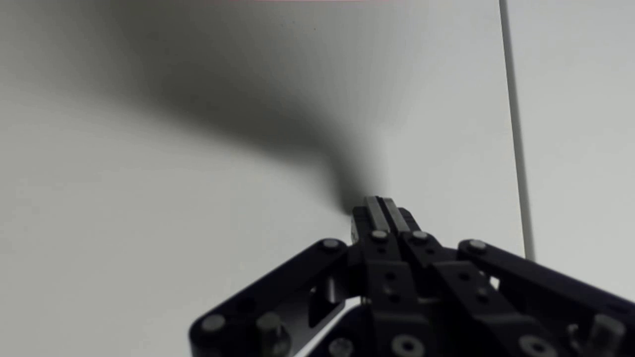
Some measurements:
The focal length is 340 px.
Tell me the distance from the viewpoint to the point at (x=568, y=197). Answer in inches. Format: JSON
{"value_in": 8.4}

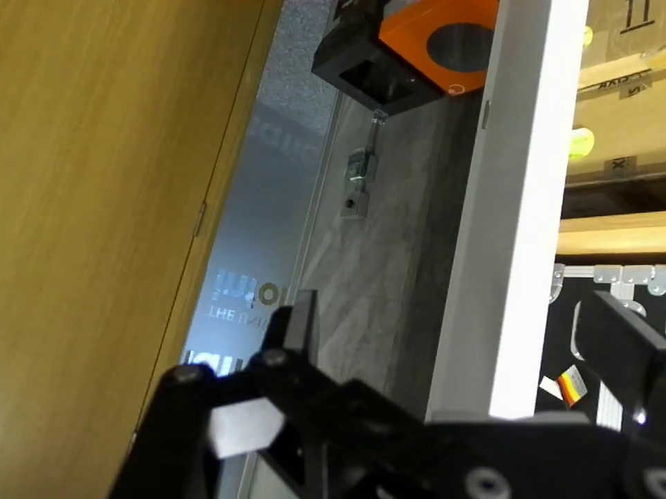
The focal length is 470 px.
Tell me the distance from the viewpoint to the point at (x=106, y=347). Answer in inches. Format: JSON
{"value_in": 50.4}

